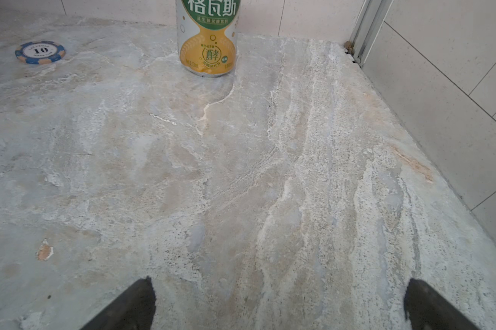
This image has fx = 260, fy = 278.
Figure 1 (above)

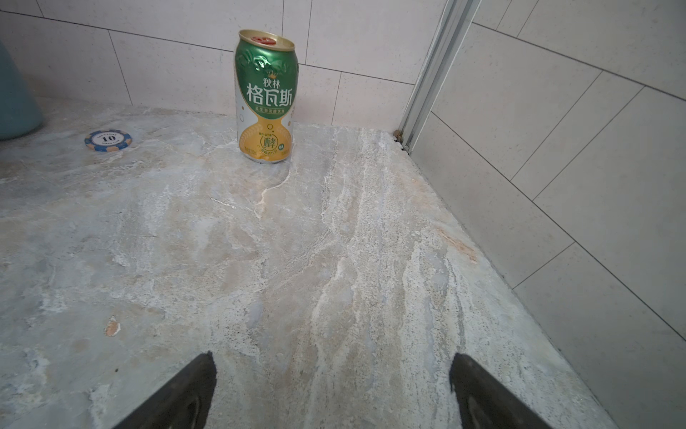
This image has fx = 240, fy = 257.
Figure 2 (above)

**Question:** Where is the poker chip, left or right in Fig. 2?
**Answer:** left

